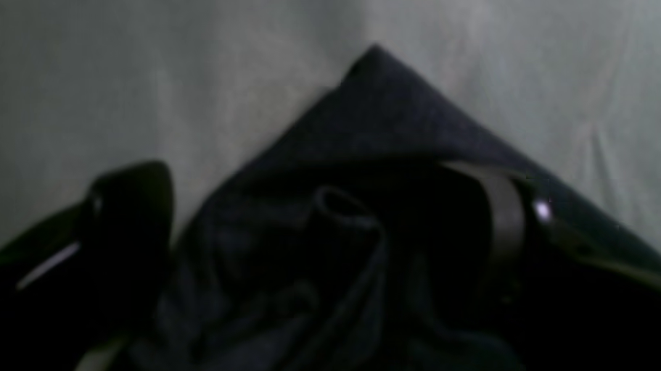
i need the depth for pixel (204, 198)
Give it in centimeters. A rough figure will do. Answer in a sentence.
It's 10 cm away.

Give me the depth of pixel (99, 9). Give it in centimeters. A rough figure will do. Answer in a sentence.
The depth is 11 cm.

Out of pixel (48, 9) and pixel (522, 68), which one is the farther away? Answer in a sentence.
Pixel (522, 68) is the farther one.

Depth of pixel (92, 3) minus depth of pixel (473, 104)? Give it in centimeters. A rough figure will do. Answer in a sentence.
Depth difference is -4 cm.

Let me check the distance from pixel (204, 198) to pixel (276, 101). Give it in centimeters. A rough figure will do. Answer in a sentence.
I get 4 cm.

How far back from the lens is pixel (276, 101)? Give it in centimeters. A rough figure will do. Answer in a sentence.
The camera is 13 cm from pixel (276, 101).

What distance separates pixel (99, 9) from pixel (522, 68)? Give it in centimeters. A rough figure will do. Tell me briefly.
~15 cm

